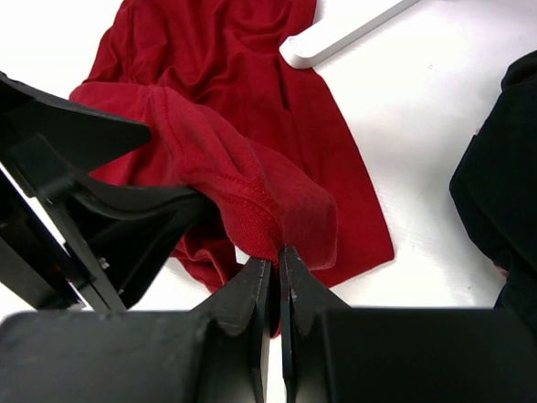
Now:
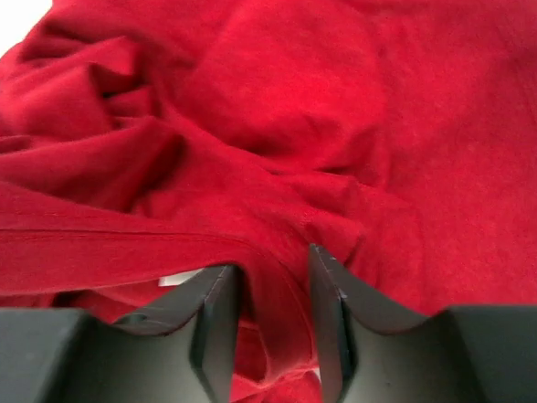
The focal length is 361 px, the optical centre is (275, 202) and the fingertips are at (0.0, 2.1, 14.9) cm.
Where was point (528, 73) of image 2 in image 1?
[338, 155]
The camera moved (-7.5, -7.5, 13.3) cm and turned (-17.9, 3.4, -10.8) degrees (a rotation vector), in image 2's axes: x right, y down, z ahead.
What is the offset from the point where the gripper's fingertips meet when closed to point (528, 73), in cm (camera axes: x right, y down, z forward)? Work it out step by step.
In image 1: (338, 155)
Lens distortion: small
Corrected for the turn = (338, 155) rotated by (17.9, -3.4, 10.8) degrees = (340, 45)
Shift in x = 340 − 528 = -188 px
Pixels from centre = 340 − 275 = 65 px
Depth = (focal length × move right − pixels from centre × move ahead) / shift = (361 × (-7.5) − 65 × 13.3) / (-188) = (-2707.5 − 864.5) / (-188) = -3572 / (-188) = 19.0 cm
Right of the camera ≈ 13.5 cm
Down from the camera ≈ -6.9 cm
From the fingertips = (right, down, depth) − fingertips = (13.5, -6.9, 19.0) − (0.0, 2.1, 14.9) = (13.5, -9.0, 4.1) cm
Would the fingertips close on that exact spot? no
